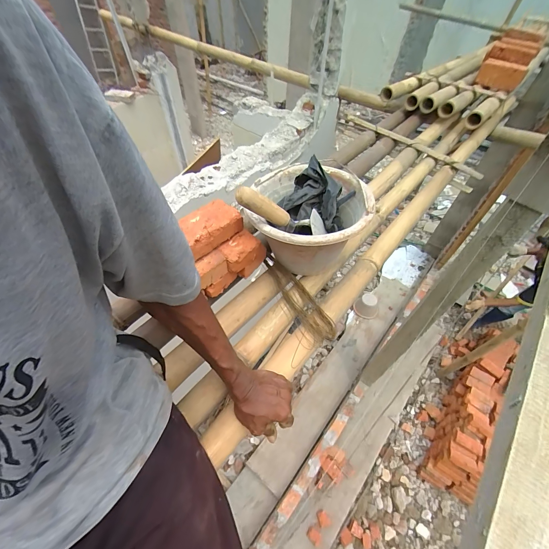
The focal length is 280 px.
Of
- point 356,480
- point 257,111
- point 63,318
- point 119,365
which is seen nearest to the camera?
point 63,318

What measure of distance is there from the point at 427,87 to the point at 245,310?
124.9 centimetres

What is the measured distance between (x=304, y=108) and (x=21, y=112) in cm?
149.5

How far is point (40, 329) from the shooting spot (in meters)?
0.180

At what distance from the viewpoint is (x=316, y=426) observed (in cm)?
222.0

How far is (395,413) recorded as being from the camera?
243.0 cm

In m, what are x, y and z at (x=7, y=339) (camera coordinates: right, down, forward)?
(-0.160, 0.039, 0.165)

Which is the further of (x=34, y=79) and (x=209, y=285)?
(x=209, y=285)

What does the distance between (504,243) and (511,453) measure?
40.20 inches

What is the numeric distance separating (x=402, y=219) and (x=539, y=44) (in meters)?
1.109

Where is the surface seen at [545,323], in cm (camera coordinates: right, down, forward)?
(26.6, 4.8, 27.0)

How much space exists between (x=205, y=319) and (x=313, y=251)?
24.7cm

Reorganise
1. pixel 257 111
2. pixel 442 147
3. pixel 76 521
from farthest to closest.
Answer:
pixel 257 111 > pixel 442 147 > pixel 76 521

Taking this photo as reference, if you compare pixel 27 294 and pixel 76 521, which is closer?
pixel 27 294

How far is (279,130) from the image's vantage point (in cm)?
137.9

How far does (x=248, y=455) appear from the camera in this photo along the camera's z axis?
226.2 centimetres

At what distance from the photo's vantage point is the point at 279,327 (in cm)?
56.1

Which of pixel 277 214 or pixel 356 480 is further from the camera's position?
pixel 356 480

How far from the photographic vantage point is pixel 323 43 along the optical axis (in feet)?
3.859

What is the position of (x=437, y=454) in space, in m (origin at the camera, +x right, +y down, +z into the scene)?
(1.277, 1.414, 2.165)

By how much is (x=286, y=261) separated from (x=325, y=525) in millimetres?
2363

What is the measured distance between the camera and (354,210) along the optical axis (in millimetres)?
623

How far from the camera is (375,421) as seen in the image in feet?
7.209
